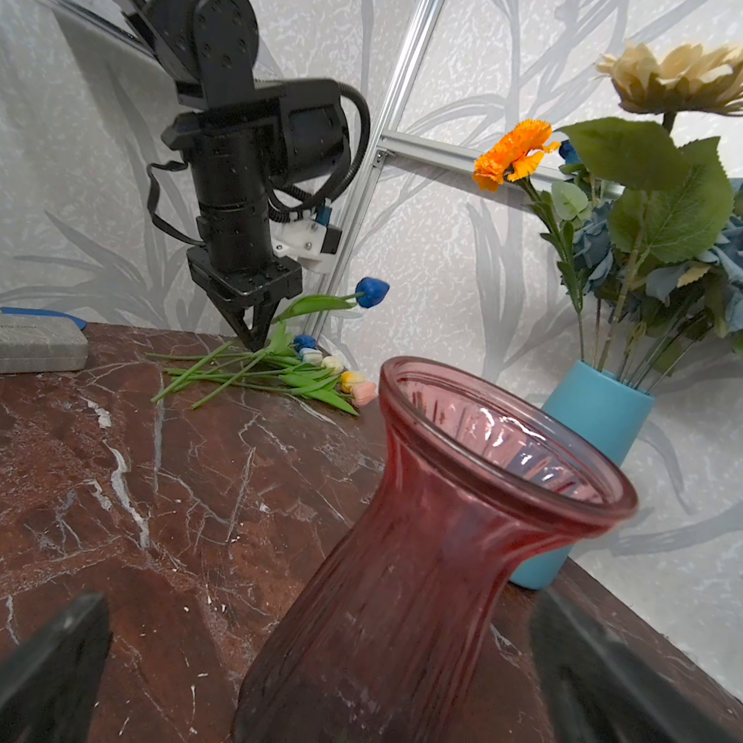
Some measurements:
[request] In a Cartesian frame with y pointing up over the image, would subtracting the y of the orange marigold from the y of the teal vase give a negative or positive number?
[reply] negative
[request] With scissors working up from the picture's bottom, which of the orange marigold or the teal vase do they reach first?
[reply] the teal vase
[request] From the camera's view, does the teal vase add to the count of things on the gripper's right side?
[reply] yes
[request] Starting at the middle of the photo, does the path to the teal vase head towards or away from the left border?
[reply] away from
